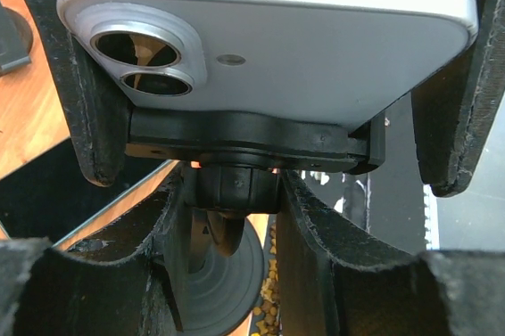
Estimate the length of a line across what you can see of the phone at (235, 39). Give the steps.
True size ≈ 6.7 cm
Endpoints: (68, 28), (457, 54)
Size in the image = √((457 − 68)² + (54 − 28)²) = 390 px
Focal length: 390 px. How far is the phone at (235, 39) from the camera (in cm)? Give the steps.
Depth = focal length × true size / size in the image = 390 × 6.7 / 390 = 6.7 cm
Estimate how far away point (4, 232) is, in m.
0.284
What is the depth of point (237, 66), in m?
0.076
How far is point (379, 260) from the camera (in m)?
0.064
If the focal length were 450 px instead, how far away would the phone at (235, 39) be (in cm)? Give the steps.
Depth = focal length × true size / size in the image = 450 × 6.7 / 390 = 7.7 cm
